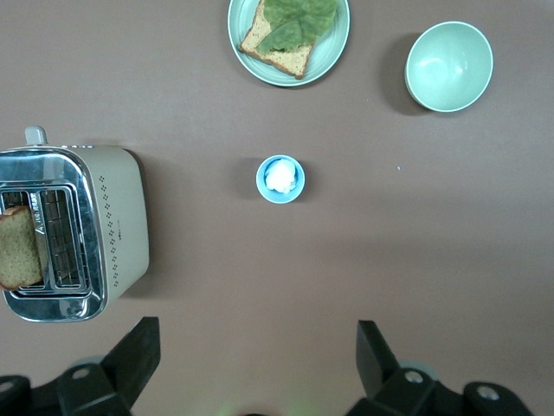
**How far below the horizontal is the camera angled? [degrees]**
80°

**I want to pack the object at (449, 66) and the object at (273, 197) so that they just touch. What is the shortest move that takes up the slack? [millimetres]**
211 mm

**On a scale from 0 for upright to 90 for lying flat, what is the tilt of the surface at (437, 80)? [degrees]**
85°

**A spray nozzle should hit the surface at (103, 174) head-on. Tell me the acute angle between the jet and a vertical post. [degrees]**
90°

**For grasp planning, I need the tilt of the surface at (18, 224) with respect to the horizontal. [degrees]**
67°

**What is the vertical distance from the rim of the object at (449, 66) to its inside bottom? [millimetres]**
43 mm

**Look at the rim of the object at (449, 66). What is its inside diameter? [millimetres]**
126 mm

